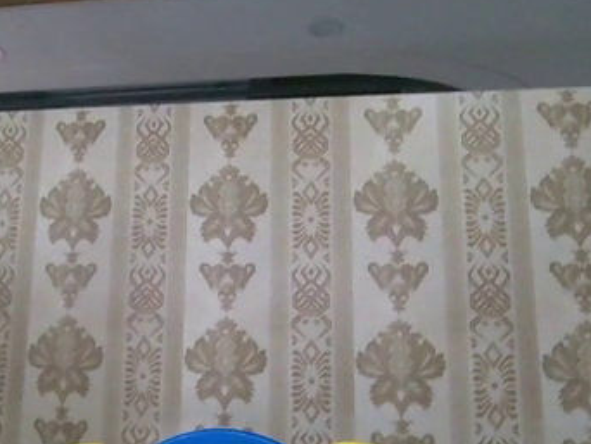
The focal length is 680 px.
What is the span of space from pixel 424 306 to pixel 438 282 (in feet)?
0.075

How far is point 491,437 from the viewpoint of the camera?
53.9 cm

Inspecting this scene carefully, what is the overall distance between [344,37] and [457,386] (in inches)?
87.04

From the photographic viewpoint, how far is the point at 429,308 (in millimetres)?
562

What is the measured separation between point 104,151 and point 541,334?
400mm

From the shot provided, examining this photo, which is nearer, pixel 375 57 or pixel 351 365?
pixel 351 365

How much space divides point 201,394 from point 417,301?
0.633ft

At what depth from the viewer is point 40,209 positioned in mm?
597

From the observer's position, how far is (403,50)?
2.684m

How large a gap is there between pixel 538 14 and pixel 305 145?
2.134 meters

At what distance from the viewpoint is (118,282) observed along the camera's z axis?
1.901 feet

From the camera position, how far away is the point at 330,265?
573 millimetres

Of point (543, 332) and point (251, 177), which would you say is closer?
point (543, 332)

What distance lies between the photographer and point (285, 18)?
2469 mm

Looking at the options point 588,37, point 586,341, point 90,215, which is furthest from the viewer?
point 588,37

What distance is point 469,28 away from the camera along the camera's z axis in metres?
2.538

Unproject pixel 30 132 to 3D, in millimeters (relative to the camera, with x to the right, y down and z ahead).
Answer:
(-251, -85, 613)

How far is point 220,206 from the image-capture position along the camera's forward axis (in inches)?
23.19

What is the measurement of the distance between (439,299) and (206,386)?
20.3 centimetres

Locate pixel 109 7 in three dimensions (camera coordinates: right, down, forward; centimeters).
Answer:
(-67.6, -78.1, 239.1)

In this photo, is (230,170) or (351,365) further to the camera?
(230,170)

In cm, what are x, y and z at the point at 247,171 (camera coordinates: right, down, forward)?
(-4.3, -4.4, 59.4)

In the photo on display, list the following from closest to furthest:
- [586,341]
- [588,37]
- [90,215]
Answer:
1. [586,341]
2. [90,215]
3. [588,37]
